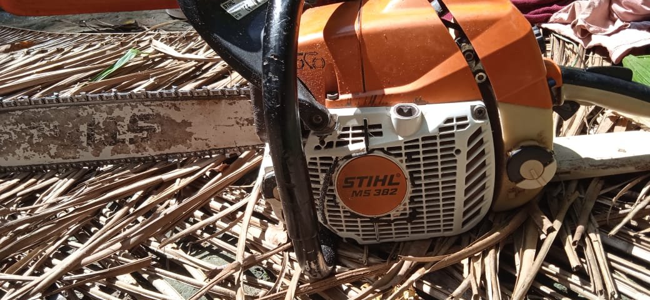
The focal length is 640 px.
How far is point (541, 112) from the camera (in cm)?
64.6
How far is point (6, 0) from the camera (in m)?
0.619
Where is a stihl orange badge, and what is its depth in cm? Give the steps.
Position in the image: (371, 185)
Opposite edges: (336, 182), (407, 187)
Apparent size = √((407 - 336)² + (187 - 182)²) = 71 px
Actual size ≈ 7.1 cm
Depth = focal length · actual size / apparent size = 640 · 7.1 / 71 = 64.0 cm
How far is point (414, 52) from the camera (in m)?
0.613
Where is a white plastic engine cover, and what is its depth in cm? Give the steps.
Position in the image: (419, 157)
Opposite edges: (311, 182), (493, 164)
Apparent size = √((493 - 311)² + (182 - 164)²) = 183 px
Actual size ≈ 18.1 cm
Depth = focal length · actual size / apparent size = 640 · 18.1 / 183 = 63.3 cm
